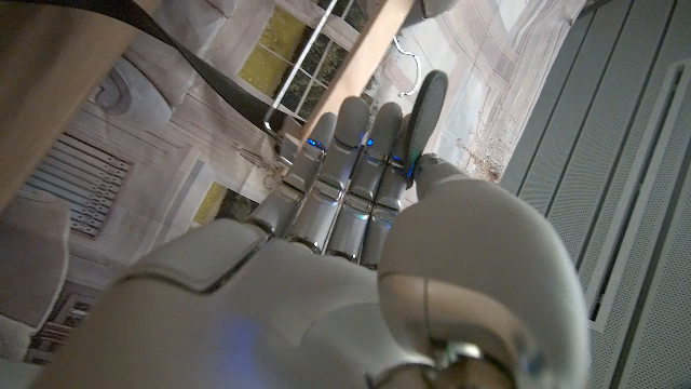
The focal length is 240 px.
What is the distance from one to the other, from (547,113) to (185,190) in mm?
2068

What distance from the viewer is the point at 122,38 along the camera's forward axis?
0.39 m

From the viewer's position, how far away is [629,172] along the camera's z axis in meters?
1.07

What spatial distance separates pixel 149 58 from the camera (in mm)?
430

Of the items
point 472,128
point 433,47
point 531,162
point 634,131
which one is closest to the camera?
point 433,47

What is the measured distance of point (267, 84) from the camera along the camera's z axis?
479 mm

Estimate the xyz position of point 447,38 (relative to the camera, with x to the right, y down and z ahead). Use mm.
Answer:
(240, -374, 591)

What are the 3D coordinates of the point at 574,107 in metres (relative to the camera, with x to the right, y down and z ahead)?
(1.369, -0.536, 1.461)

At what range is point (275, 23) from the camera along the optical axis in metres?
0.48

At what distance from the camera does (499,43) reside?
68.6 centimetres

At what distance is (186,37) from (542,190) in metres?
1.69

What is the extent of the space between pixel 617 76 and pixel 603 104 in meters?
0.17

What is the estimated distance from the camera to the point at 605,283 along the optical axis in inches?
37.63

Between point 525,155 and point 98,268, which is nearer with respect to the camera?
point 98,268

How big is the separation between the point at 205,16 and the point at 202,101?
0.463ft

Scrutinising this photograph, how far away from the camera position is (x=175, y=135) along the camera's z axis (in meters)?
0.45

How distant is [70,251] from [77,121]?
20.4 centimetres

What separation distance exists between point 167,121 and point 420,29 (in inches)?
21.66

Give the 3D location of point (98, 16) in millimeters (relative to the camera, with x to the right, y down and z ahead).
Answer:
(-352, -241, 337)

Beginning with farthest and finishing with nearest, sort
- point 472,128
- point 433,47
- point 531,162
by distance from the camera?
point 531,162, point 472,128, point 433,47

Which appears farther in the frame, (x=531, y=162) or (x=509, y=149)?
(x=531, y=162)

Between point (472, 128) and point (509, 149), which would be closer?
point (472, 128)

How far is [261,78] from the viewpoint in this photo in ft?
1.56
